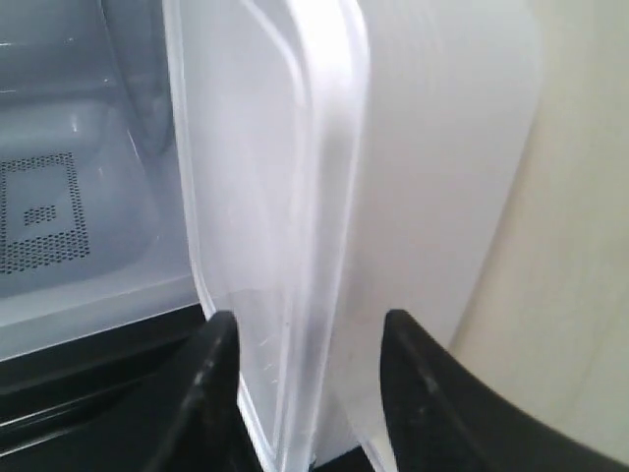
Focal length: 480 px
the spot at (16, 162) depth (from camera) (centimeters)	39.9
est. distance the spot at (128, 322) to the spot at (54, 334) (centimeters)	3.5
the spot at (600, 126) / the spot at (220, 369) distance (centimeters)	9.6
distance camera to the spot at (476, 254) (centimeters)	14.6
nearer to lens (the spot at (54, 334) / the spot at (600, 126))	spot at (600, 126)
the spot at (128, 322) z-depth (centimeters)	26.4
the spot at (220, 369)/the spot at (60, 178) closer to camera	spot at (220, 369)
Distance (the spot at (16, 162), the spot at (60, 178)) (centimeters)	4.3
